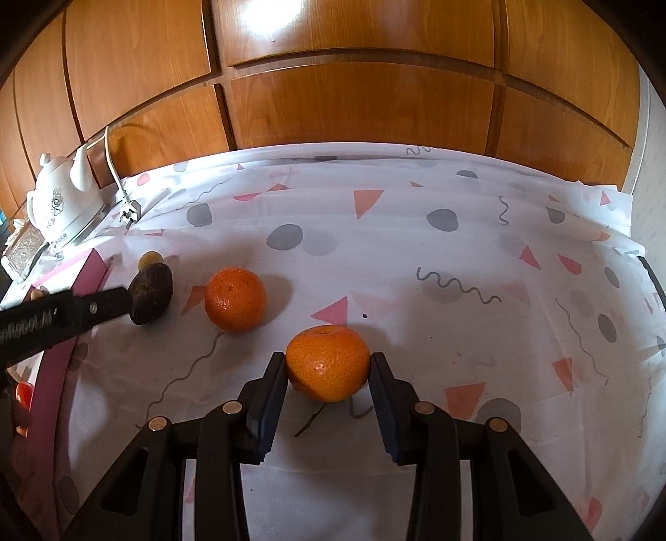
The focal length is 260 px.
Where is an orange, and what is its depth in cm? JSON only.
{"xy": [328, 363], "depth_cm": 10.4}
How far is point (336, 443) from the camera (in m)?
0.11
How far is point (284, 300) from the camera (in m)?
0.17
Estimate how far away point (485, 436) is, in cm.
6.1
